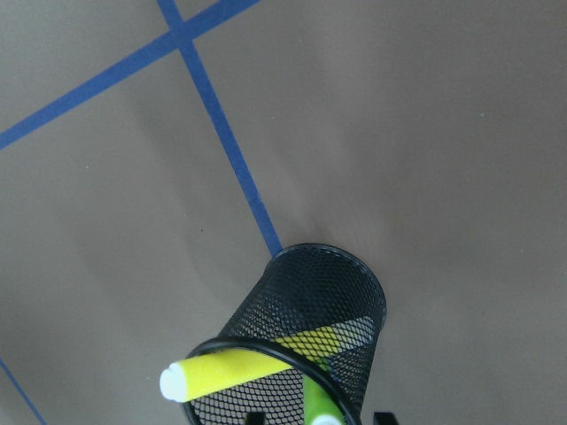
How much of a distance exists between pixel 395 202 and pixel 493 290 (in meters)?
0.072

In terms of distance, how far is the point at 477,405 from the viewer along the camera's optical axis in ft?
0.837

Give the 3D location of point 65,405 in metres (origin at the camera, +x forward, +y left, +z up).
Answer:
(0.446, 0.240, -0.213)

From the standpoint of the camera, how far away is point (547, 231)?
201mm

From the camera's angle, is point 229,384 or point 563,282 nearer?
point 229,384

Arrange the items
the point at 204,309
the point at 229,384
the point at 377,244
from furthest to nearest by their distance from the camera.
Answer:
the point at 204,309
the point at 377,244
the point at 229,384

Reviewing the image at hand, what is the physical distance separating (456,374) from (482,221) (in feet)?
0.341

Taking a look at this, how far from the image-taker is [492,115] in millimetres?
189

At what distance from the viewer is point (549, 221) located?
0.652 feet

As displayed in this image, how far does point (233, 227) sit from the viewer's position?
26.8 centimetres

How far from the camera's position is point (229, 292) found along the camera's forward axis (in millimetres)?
292

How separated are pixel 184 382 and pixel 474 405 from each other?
19.2 cm

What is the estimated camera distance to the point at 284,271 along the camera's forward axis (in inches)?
9.08

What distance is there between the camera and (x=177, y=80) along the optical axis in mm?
239

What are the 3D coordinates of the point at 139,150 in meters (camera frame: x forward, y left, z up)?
(0.270, 0.095, 0.040)

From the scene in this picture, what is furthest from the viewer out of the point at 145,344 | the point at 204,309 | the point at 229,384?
the point at 145,344

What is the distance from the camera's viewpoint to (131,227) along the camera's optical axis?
0.301 m

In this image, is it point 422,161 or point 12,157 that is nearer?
point 422,161

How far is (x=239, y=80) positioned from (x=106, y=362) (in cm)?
30.2

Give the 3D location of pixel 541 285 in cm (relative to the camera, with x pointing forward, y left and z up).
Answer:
(21.2, -13.4, -3.9)

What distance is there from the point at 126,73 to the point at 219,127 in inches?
2.68

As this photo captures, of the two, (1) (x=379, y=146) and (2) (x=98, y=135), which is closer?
(1) (x=379, y=146)

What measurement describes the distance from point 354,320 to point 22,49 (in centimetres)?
27.4
